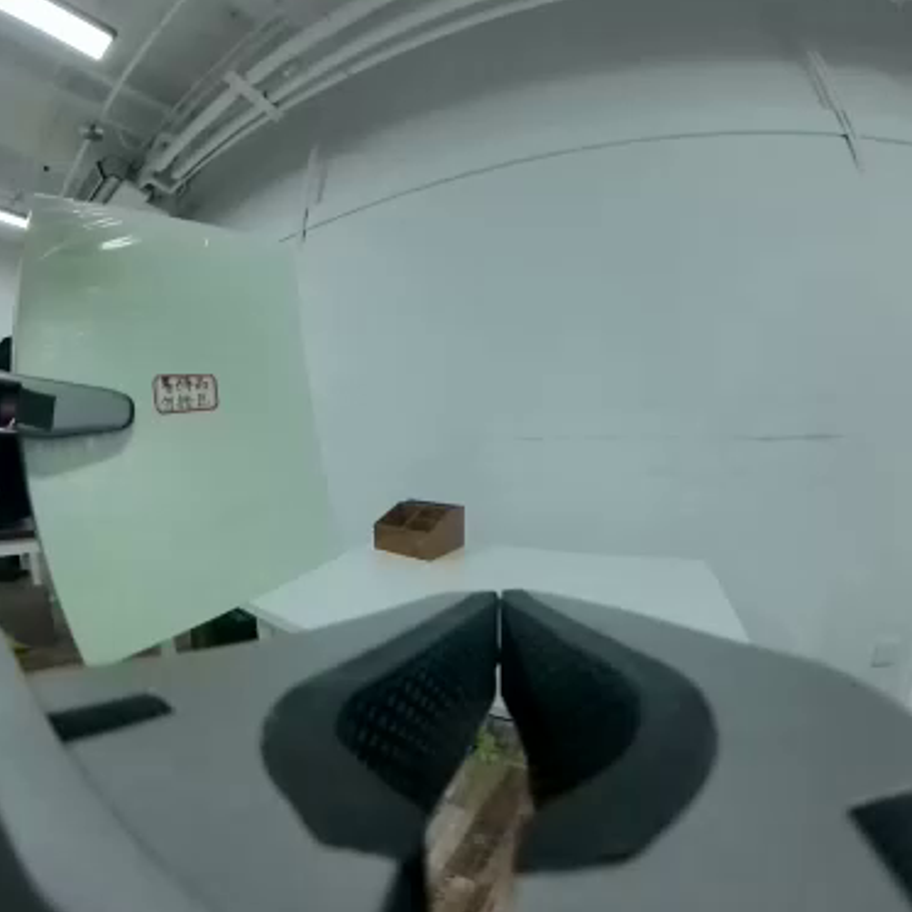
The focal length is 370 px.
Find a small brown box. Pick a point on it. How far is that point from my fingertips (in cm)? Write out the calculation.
Where the fingertips would meet: pixel (465, 584), depth ≈ 10.7 cm
Small brown box: pixel (419, 524), depth ≈ 96.7 cm
Forward = object depth - fingertip depth = 96.7 - 10.7 = 86.0 cm
Right of the fingertips ≈ -18.1 cm
Down from the fingertips ≈ 25.7 cm
Distance = sqrt(forward^2 + right^2 + down^2) = sqrt(86.0^2 + (-18.1)^2 + 25.7^2) = 91.6 cm
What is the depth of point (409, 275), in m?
1.463
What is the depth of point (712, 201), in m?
1.030
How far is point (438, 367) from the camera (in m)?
1.376
